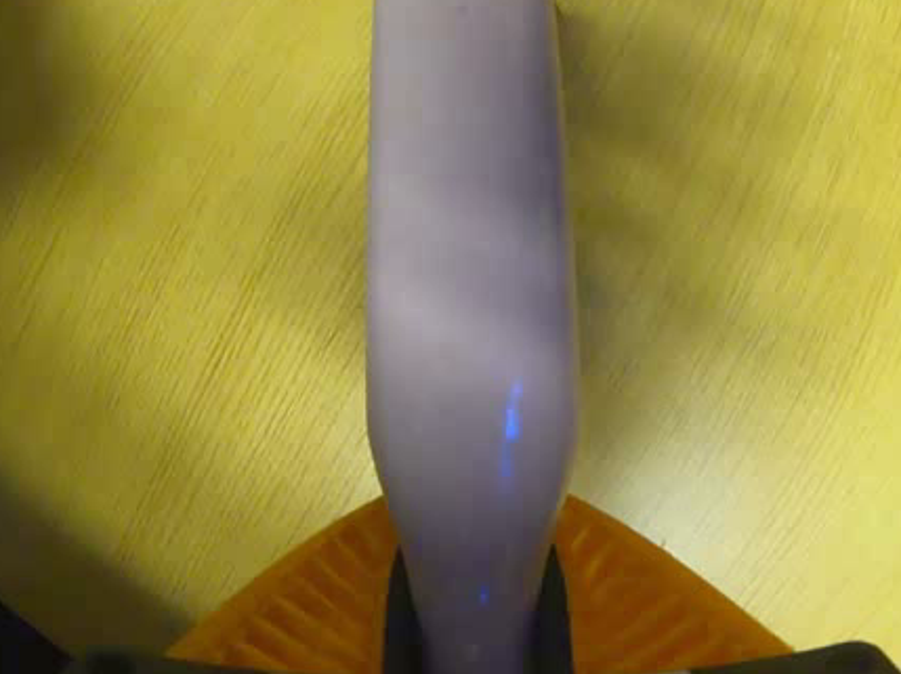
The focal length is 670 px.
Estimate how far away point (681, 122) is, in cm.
17.6
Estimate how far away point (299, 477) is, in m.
0.184
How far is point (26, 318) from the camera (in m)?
0.200
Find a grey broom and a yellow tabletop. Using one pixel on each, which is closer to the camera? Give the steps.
Grey broom: at (471, 267), depth ≈ 9.1 cm
Yellow tabletop: at (832, 202), depth ≈ 16.9 cm
Comparison: 9.1 < 16.9
Closer: grey broom
